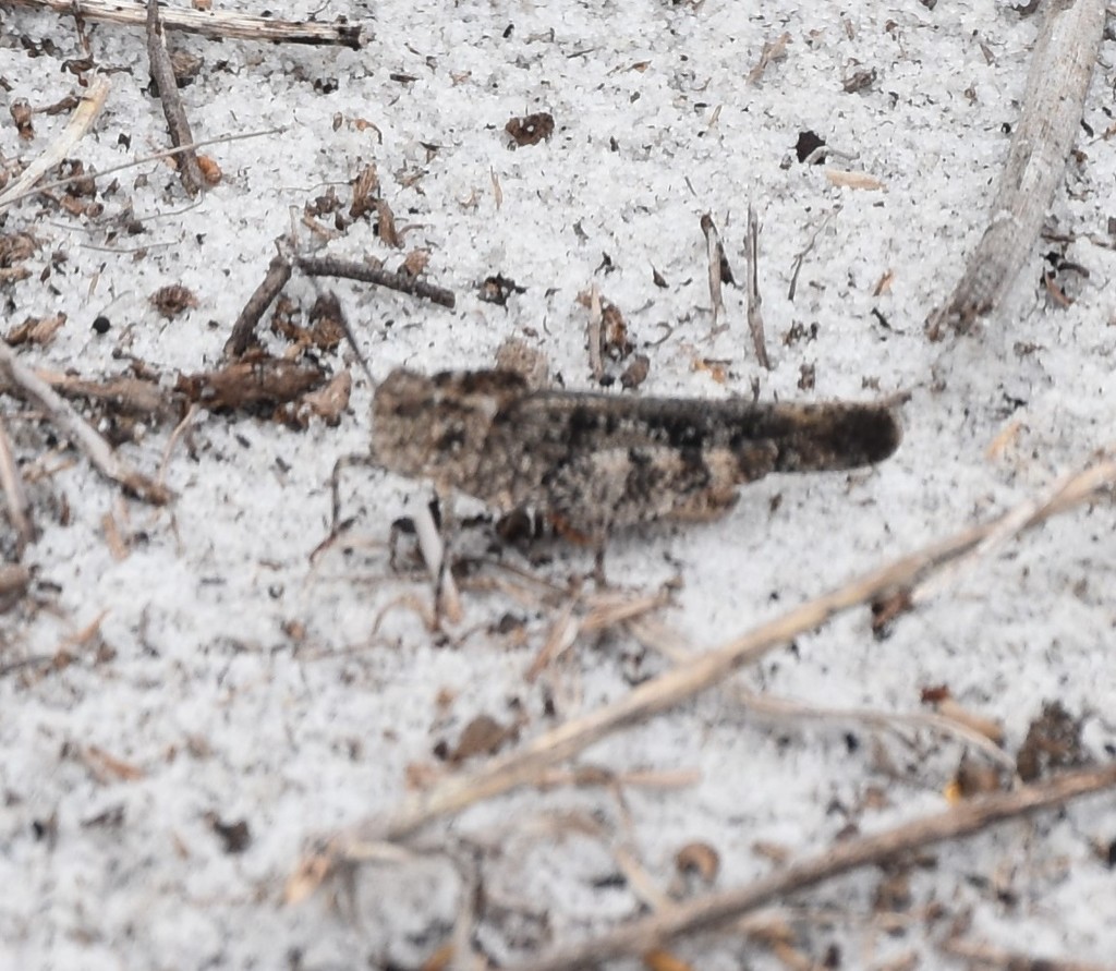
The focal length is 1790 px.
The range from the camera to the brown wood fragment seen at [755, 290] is 11.4 cm.
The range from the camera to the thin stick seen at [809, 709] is 9.2 cm.
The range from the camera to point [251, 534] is 10.2 cm.
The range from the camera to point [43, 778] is 9.1 cm.
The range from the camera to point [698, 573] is 10.0 cm.
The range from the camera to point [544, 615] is 9.8 cm.
